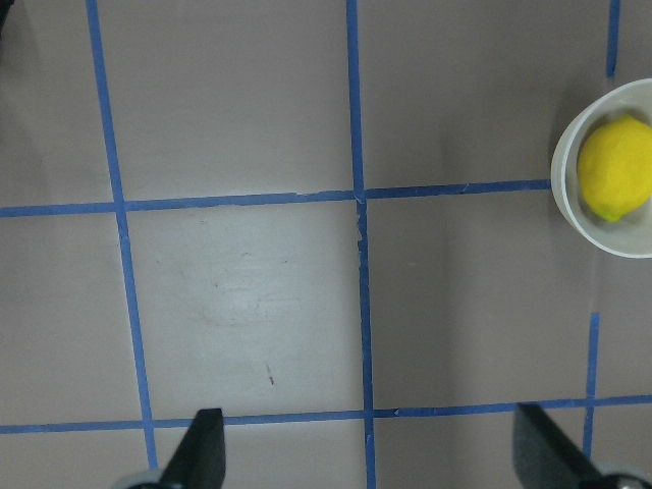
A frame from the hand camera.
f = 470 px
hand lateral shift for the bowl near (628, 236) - 0.267 m to the right
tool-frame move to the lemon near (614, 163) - 0.233 m to the right / 0.101 m up / 0.263 m forward
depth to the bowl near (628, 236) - 0.444 m
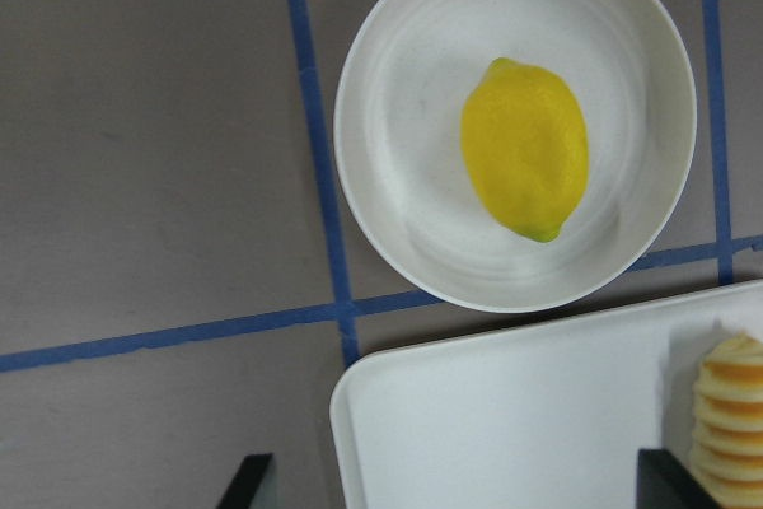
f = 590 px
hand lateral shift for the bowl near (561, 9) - 0.071 m to the right
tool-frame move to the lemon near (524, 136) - 0.042 m to the right / 0.098 m up / 0.131 m forward
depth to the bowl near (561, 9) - 0.326 m
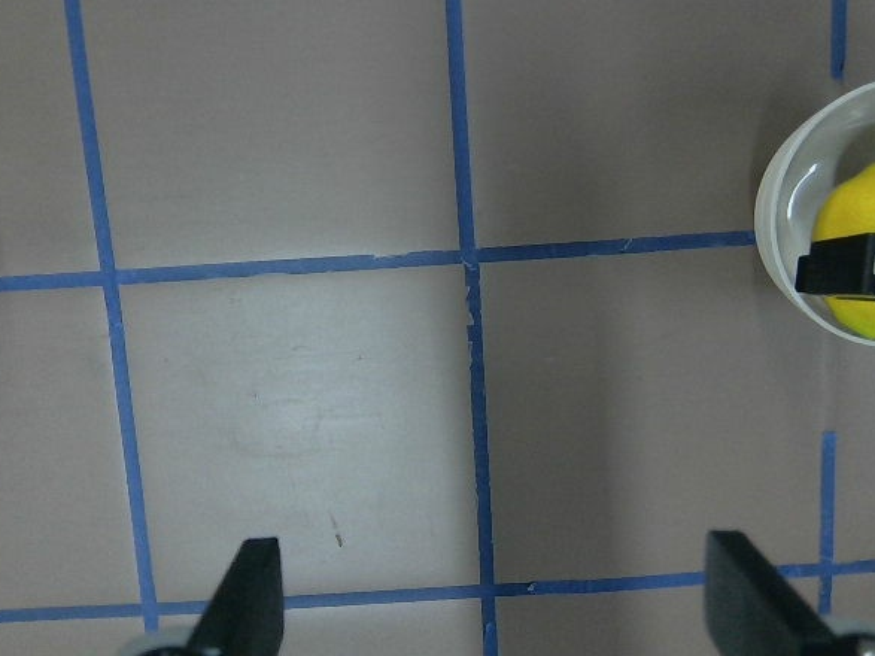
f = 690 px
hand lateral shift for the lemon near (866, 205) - 0.232 m to the right
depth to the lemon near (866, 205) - 0.393 m
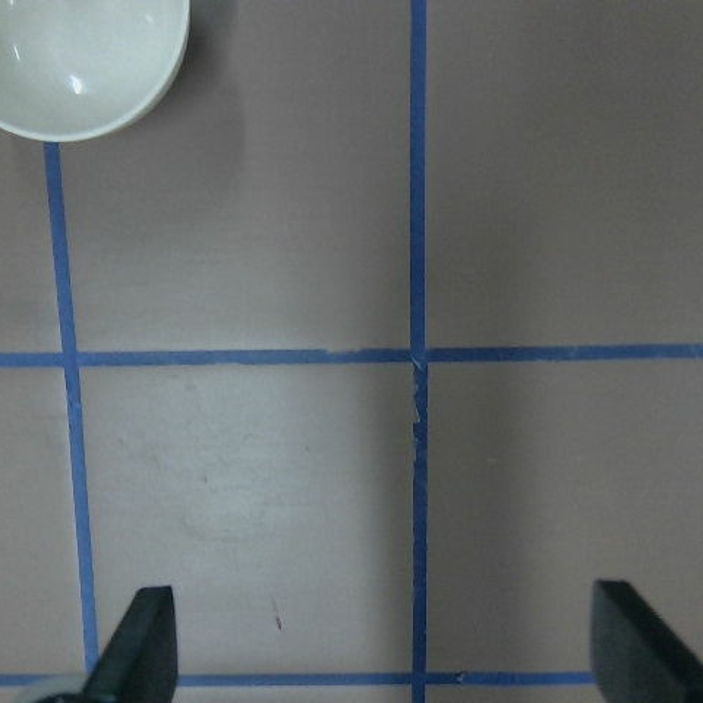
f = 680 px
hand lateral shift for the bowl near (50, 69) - 0.191 m to the left
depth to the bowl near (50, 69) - 0.434 m
